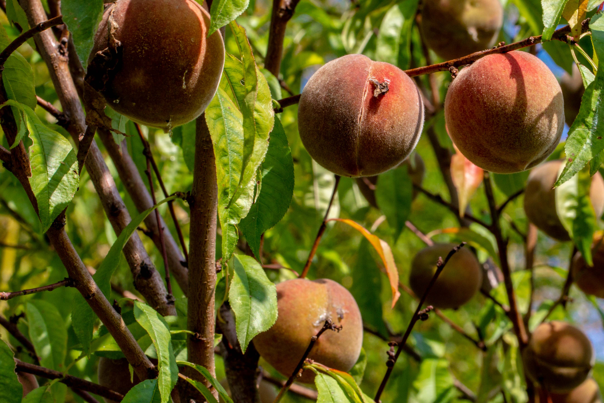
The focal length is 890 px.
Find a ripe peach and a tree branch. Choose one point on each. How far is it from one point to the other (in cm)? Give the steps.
Ripe peach: pixel (158, 58), depth ~ 41.1 cm
Tree branch: pixel (68, 380), depth ~ 48.8 cm
Difference in the image plane ~ 17.9 cm
Depth difference = 48.8 - 41.1 = 7.7 cm
Distance = sqrt(difference in the image plane**2 + depth difference**2) = sqrt(17.9**2 + 7.7**2) = 19.5 cm
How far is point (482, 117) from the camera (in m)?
0.47
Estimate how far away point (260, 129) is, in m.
0.41
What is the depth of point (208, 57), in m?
0.42
